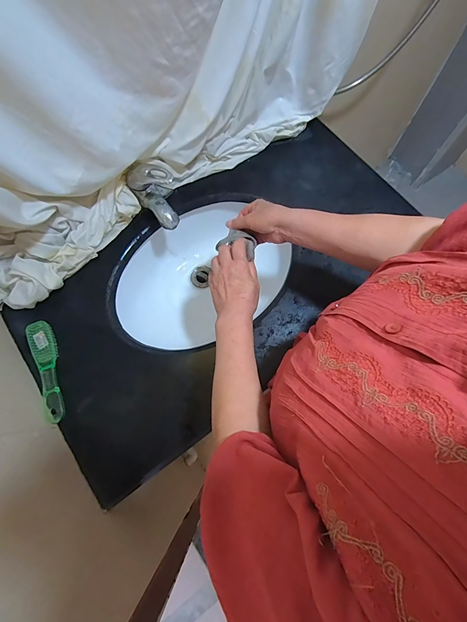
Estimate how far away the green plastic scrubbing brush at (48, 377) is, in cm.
56.4
